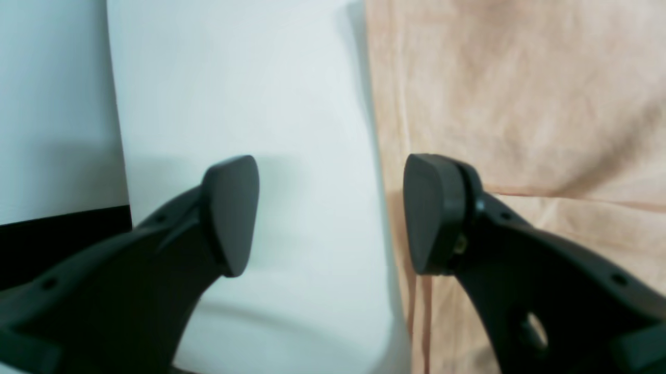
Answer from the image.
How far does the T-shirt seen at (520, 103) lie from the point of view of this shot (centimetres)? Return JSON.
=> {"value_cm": 15.9}
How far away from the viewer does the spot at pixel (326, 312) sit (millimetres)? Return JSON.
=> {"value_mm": 229}
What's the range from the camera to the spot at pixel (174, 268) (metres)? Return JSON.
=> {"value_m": 0.073}
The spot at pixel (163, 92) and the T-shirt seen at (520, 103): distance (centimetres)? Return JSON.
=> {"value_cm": 25.8}
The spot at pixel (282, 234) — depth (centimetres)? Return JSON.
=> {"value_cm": 22.6}
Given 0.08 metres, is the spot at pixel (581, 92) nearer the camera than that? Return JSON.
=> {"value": false}
